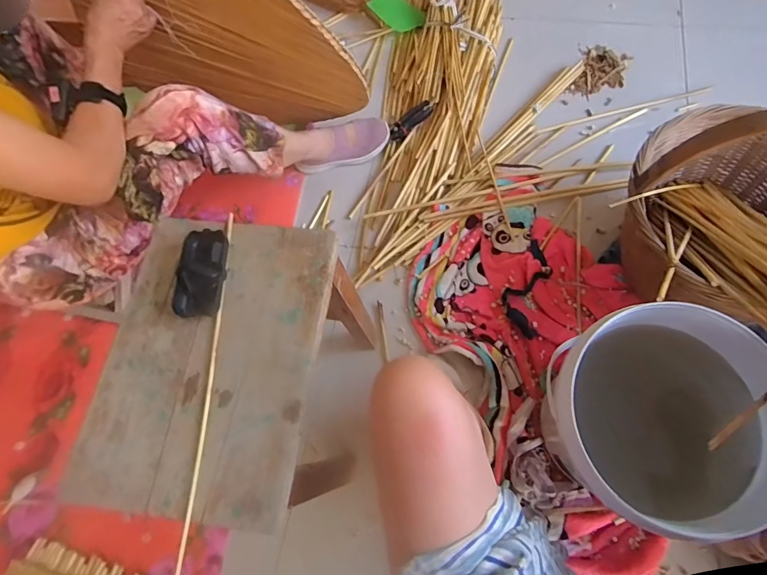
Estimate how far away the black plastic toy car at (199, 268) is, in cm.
53.3
